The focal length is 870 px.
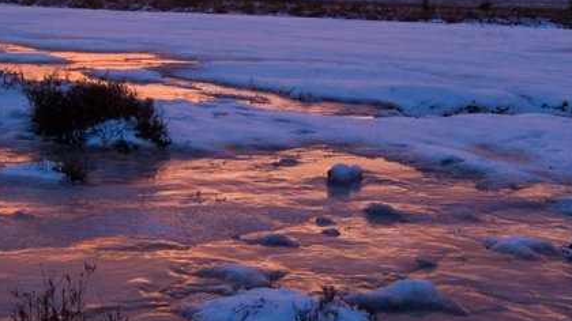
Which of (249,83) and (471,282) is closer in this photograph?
(471,282)

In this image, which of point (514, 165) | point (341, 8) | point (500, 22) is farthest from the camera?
point (341, 8)

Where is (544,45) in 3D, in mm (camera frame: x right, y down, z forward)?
(6846, -3051, 22714)

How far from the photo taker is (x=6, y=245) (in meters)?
6.28

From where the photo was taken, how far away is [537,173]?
937 cm

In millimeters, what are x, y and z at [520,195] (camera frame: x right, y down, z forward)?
(2294, 336, 8458)

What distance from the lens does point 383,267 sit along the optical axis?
6161 millimetres

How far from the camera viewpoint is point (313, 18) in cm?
3378

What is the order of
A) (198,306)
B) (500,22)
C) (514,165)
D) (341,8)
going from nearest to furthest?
(198,306), (514,165), (500,22), (341,8)

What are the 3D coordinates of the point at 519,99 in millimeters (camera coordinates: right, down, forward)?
(3790, -985, 13960)

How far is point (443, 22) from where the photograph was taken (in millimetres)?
31548

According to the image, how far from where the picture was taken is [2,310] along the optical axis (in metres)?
5.00

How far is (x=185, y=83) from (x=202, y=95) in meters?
1.57

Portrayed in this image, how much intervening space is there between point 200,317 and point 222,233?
71.6 inches

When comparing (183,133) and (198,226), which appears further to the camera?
(183,133)

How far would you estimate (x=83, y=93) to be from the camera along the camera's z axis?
10536 millimetres

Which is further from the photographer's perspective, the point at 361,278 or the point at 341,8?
the point at 341,8

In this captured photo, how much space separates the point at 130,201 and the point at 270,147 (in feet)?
9.27

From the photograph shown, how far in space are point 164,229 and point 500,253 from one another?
2.61m

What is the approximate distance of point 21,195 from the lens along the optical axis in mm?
7724

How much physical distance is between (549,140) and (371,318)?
252 inches

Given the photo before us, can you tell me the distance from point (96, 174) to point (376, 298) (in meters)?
4.22

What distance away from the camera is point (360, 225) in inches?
283
